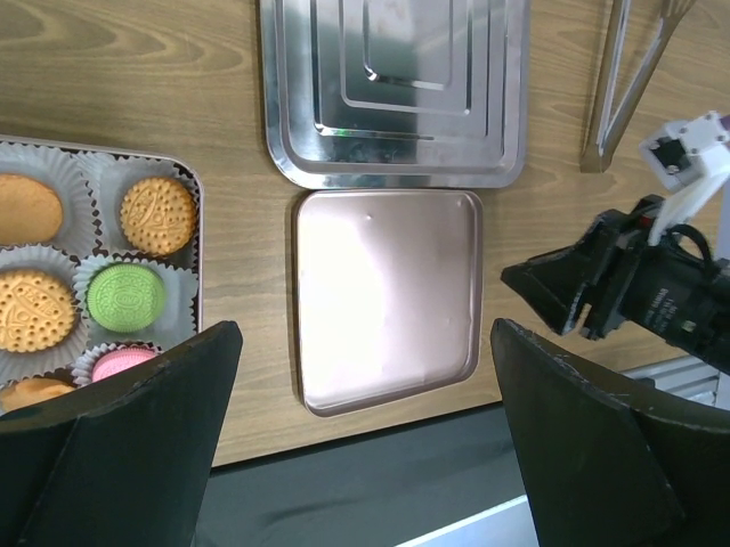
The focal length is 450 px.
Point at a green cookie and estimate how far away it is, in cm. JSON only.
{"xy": [126, 296], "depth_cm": 27.8}
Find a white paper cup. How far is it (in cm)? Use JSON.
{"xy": [173, 327], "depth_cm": 29.7}
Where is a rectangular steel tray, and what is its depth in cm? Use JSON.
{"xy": [391, 94], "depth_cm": 36.8}
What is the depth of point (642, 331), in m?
0.605
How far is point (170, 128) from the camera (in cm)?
29.1
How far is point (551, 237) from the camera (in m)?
0.488
